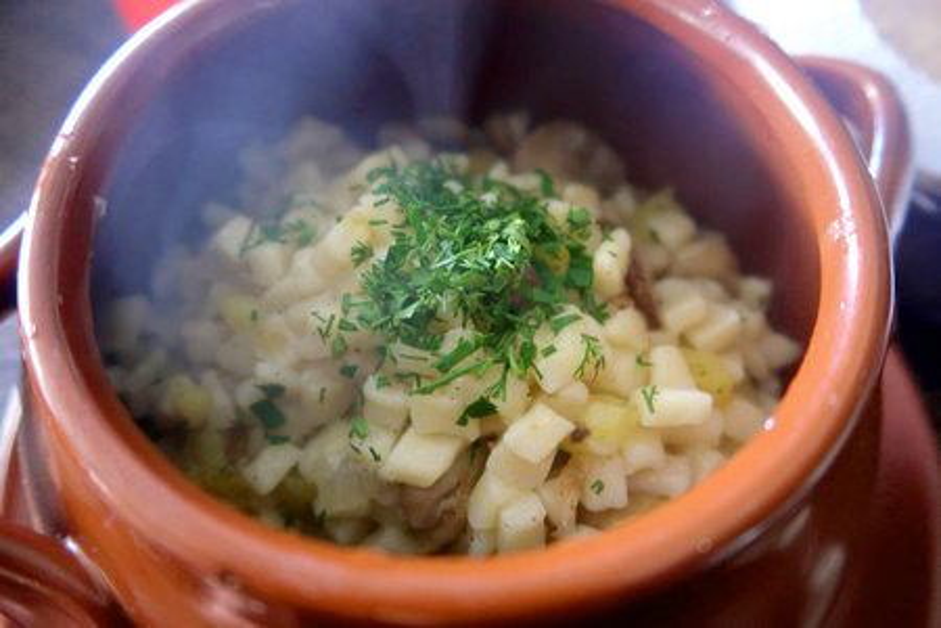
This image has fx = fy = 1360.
The chopped parsley at 473,275 is at a depth of 8.4 inches.
In camera coordinates, the piece of meat at 569,155 has a depth of 10.3 inches.
The segment joining the piece of meat at 569,155 and the food in pot at 446,342 has a length of 2.5 inches.
The distance between the camera and the potato cube at 421,457 comes out to 8.1 inches.
When the spot at pixel 34,350 and the pot handle at 870,124 are compared by distance to the camera, the closer is the spot at pixel 34,350.
The estimated depth of the food in pot from the camera is 8.4 inches.
Looking through the camera, the spot at pixel 488,511 is about 8.0 inches away.
